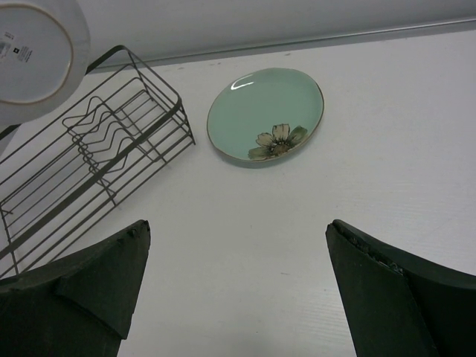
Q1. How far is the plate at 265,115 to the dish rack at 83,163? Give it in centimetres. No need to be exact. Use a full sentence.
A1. The distance from the plate at 265,115 to the dish rack at 83,163 is 36 centimetres.

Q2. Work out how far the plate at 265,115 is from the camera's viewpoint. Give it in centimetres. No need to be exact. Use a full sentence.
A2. The distance from the camera to the plate at 265,115 is 49 centimetres.

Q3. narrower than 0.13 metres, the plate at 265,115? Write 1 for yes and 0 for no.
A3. 0

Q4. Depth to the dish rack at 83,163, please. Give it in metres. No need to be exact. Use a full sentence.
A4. The dish rack at 83,163 is at a depth of 0.57 metres.

